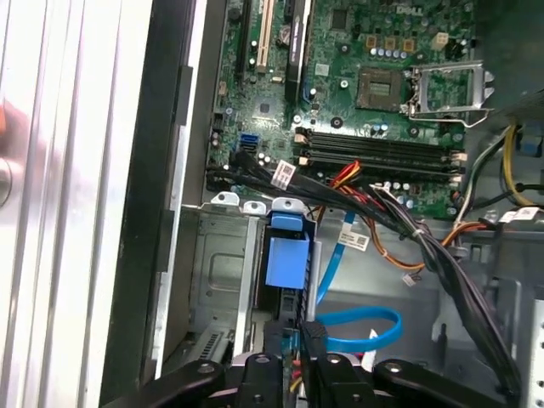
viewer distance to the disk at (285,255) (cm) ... 18.4
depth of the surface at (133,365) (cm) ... 16.4
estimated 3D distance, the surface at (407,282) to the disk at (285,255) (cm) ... 20.4
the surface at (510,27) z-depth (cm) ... 28.8
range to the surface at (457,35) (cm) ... 33.3
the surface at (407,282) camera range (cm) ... 33.4
